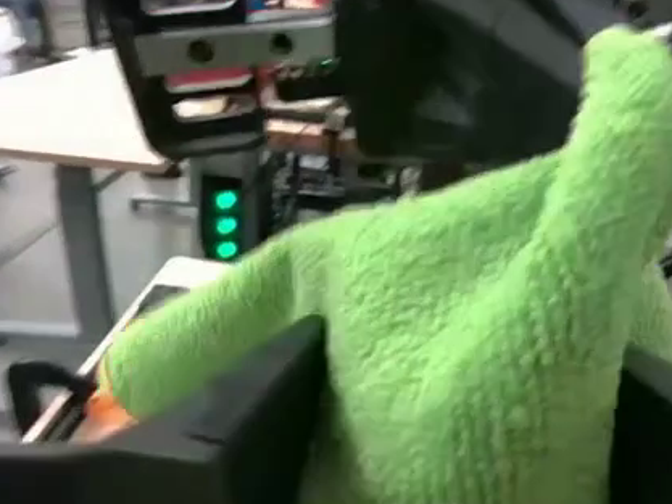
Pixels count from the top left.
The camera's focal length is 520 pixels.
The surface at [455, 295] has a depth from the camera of 8 centimeters.
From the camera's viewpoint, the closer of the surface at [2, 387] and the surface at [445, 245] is the surface at [445, 245].
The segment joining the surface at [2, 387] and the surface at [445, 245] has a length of 219 centimeters.
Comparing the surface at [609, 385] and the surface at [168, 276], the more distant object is the surface at [168, 276].
